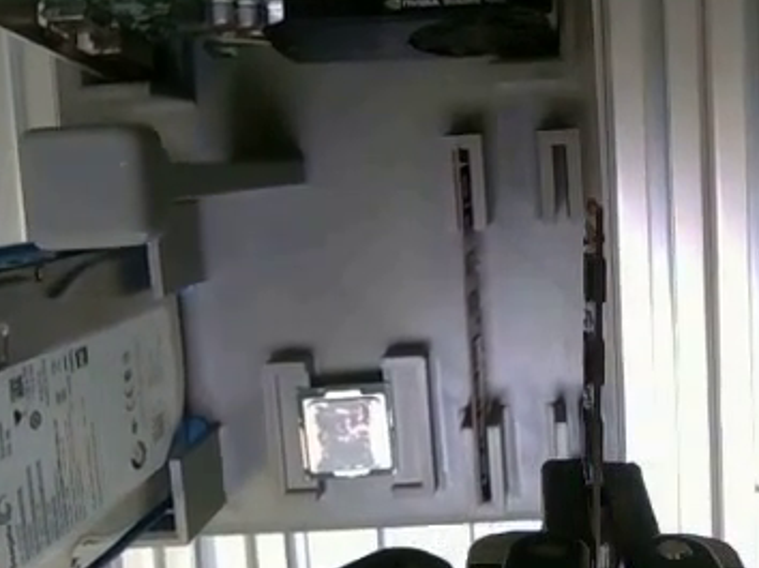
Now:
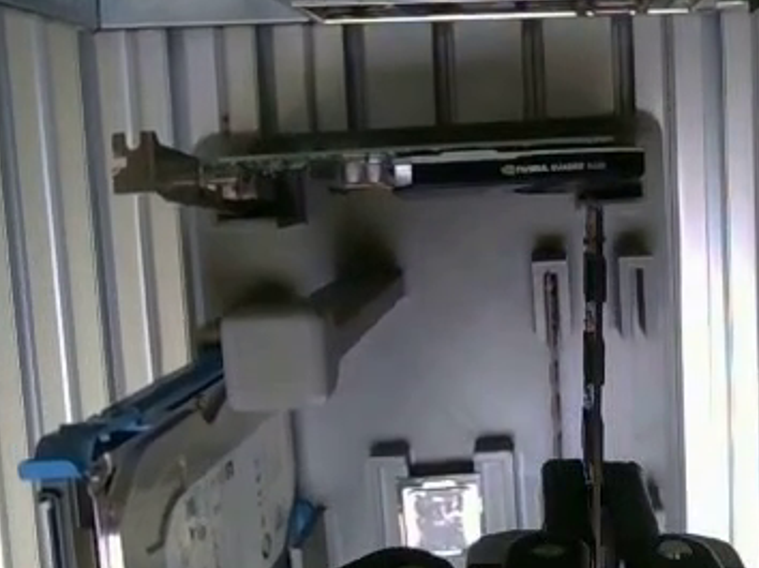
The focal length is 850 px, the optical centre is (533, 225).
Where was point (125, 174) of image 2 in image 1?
out of view
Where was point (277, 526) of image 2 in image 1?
[156, 436]
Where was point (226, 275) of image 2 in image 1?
hidden
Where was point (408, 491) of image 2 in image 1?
[309, 403]
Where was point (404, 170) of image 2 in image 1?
[276, 8]
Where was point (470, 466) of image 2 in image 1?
[379, 374]
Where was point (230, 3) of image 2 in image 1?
out of view
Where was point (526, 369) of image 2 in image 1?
[442, 267]
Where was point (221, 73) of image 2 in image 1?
out of view
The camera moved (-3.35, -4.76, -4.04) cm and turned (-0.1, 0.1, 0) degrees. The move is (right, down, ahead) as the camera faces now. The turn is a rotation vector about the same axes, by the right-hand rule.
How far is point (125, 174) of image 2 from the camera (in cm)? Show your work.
Same point in image 1: out of view, so can't triangulate
Depth by eye ≈ 25.3 cm
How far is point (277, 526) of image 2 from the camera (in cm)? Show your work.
Same point in image 1: (156, 436)
Lens distortion: small
With the camera's turn undone = (156, 436) rotated by (0.1, -0.1, 0) degrees = (154, 435)
Disparity in x = 154 − 277 = -123 px
Pixels from centre = 154 − 533 = -379 px
Depth = (focal length × move right − pixels from centre × move ahead) ÷ disparity = (850 × (-3.35) − (-379) × (-4.04)) ÷ (-123) = (-2847.5 − 1531.16) ÷ (-123) = -4378.66 ÷ (-123) = 35.6 cm
